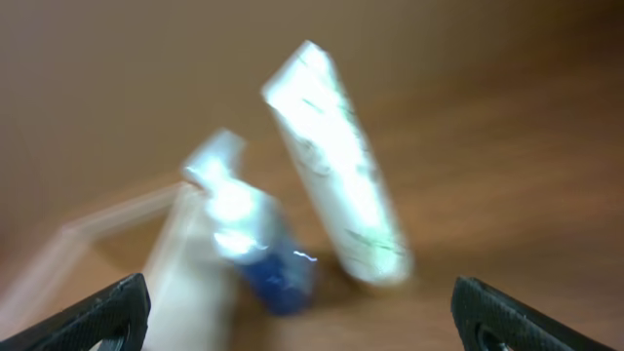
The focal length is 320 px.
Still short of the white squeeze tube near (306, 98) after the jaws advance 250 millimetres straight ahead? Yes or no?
no
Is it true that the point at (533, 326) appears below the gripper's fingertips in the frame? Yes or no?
yes
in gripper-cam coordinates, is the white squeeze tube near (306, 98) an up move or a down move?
up
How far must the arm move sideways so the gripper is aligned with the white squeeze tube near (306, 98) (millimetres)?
left: 2 millimetres
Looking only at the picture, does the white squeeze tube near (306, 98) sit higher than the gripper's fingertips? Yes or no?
yes
